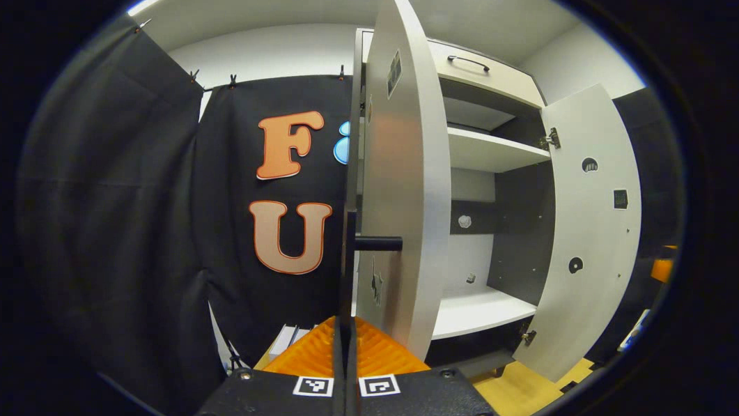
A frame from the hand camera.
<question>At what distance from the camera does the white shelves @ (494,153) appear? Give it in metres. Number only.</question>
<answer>0.471</answer>
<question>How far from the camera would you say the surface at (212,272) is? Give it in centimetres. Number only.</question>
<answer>72.8</answer>
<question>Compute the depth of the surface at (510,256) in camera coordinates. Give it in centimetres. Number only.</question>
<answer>60.8</answer>
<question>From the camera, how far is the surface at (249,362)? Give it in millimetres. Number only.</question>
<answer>766</answer>
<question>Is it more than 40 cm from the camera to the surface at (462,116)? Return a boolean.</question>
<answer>true</answer>
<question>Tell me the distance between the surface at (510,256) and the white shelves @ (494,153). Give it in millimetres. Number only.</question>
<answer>383</answer>
